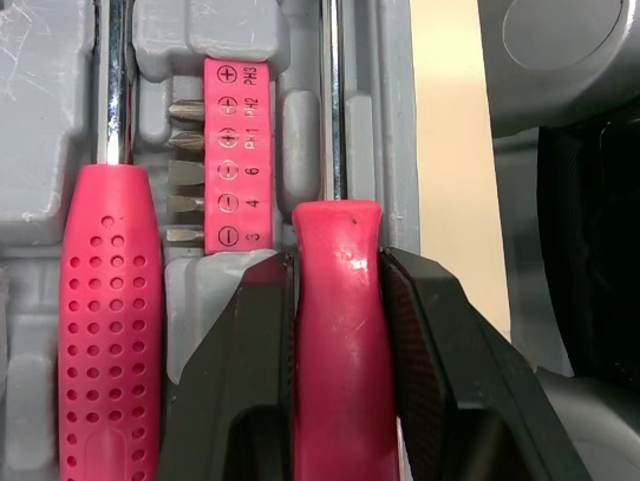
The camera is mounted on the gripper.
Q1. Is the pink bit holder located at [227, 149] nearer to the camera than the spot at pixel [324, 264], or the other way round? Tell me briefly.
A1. Going with the spot at pixel [324, 264].

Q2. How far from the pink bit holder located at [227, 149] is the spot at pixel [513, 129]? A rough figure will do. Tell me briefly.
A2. My estimate is 23 cm.

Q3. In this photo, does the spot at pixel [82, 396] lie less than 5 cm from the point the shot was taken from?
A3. No

